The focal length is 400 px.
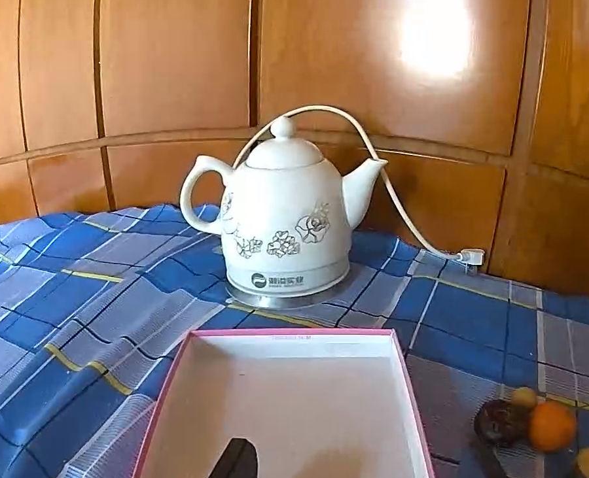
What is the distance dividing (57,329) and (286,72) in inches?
18.10

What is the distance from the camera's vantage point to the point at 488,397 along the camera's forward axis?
29.8 centimetres

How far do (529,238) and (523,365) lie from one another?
0.223 metres

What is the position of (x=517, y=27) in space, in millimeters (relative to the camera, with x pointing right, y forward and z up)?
(255, 401, 287)

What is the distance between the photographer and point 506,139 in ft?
1.511

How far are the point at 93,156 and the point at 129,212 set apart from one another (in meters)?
0.183

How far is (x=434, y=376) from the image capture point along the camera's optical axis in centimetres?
32.4

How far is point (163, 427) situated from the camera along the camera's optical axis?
263mm

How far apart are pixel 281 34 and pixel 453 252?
0.410m

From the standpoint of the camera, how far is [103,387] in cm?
31.9

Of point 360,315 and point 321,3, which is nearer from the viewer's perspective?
point 360,315

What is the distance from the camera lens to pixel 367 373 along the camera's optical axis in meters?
0.325

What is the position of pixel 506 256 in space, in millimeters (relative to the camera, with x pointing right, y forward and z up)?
(294, 511, -13)

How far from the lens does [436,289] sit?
1.517 ft

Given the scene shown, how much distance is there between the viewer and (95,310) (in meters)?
0.430

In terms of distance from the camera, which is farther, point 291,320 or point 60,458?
point 291,320

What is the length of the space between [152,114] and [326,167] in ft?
1.426

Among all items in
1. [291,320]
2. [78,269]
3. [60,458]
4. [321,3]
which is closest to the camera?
[60,458]

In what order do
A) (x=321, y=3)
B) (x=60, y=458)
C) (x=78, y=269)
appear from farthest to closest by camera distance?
(x=78, y=269) → (x=321, y=3) → (x=60, y=458)

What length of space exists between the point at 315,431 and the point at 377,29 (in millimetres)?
489

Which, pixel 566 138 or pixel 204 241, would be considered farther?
pixel 204 241

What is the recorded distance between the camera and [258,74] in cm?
59.2

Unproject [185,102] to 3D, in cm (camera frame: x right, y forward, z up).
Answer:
(-19.3, 66.2, 24.6)
